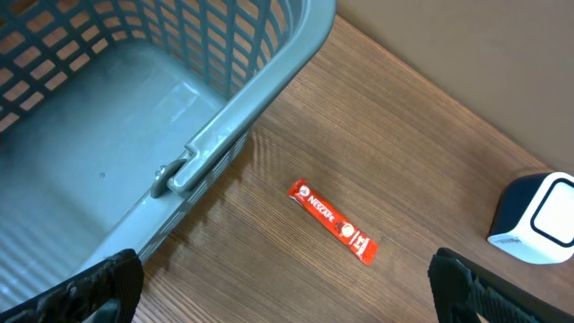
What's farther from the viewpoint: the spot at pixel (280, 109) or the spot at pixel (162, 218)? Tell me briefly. The spot at pixel (280, 109) sits farther back.
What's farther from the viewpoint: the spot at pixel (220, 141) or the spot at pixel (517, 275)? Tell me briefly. The spot at pixel (517, 275) sits farther back.
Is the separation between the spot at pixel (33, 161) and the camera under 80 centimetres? Yes.
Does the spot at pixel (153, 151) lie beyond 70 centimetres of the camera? No.
